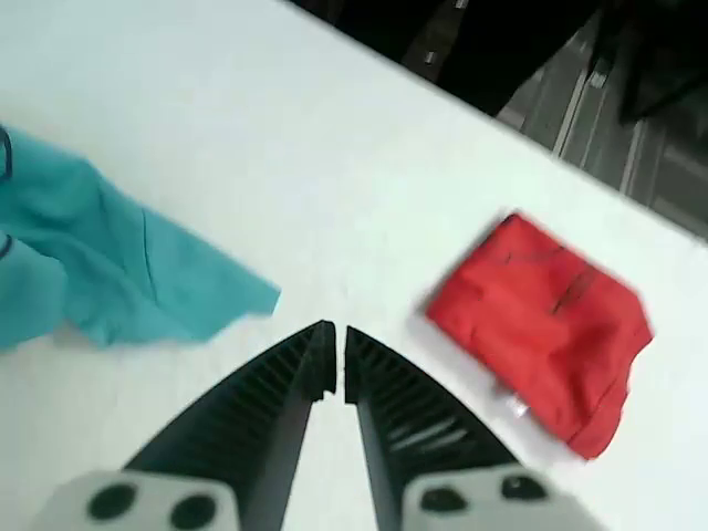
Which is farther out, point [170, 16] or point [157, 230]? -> point [170, 16]
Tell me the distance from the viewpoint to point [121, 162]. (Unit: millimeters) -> about 362 millimeters
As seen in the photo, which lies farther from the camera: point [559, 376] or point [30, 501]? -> point [559, 376]
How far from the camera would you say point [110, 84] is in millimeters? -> about 380 millimeters
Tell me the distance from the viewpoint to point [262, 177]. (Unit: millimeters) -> about 397 millimeters
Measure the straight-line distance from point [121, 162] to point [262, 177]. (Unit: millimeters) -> about 101 millimeters
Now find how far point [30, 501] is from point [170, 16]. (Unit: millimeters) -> about 370 millimeters
